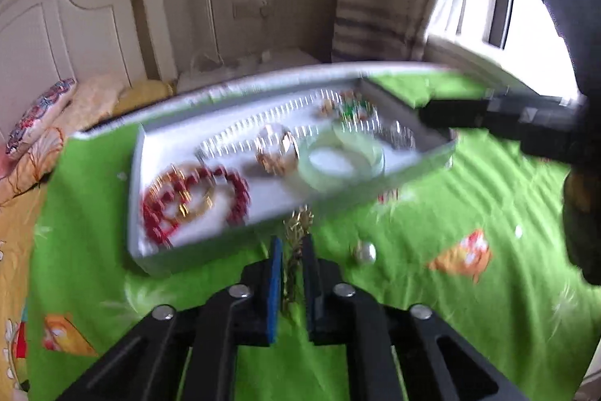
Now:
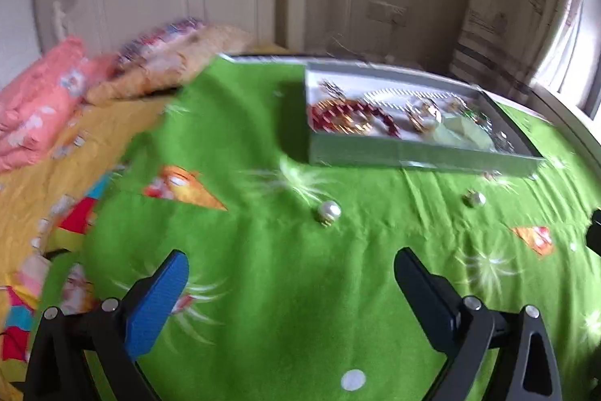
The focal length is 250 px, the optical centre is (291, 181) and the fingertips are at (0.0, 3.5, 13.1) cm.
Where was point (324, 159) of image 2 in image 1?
[167, 268]
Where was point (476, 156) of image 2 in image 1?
[357, 191]
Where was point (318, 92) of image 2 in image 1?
[155, 164]
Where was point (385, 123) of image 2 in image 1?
[231, 183]
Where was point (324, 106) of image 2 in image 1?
[159, 188]
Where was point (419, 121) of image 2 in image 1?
[274, 164]
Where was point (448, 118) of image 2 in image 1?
[320, 132]
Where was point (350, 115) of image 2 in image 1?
[190, 188]
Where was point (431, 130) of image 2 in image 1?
[292, 169]
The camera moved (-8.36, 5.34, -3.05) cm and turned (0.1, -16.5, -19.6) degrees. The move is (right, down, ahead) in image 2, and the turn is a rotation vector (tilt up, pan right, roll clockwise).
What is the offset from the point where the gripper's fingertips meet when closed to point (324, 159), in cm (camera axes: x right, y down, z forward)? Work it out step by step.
Same point in image 1: (167, 268)
Lens distortion: too large to triangulate
Estimated depth ≈ 19.6 cm
Right of the camera = (x - centre x) × depth / focal length = (324 - 291) × 19.6 / 250 = 2.6 cm
Down from the camera = (y - centre y) × depth / focal length = (159 - 181) × 19.6 / 250 = -1.7 cm
Offset = (right, down, depth) - fingertips = (2.6, -1.7, 19.6) - (0.0, 3.5, 13.1) = (2.6, -5.2, 6.5) cm
Between the fingers? no
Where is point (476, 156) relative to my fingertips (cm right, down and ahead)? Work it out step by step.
Same point in image 1: (357, 191)
Lens distortion: too large to triangulate
Estimated depth ≈ 18.5 cm
Right of the camera ≈ 17.2 cm
Down from the camera ≈ -2.4 cm
Offset = (right, down, depth) - fingertips = (17.2, -2.4, 18.5) - (0.0, 3.5, 13.1) = (17.2, -5.9, 5.4) cm
Between the fingers? no
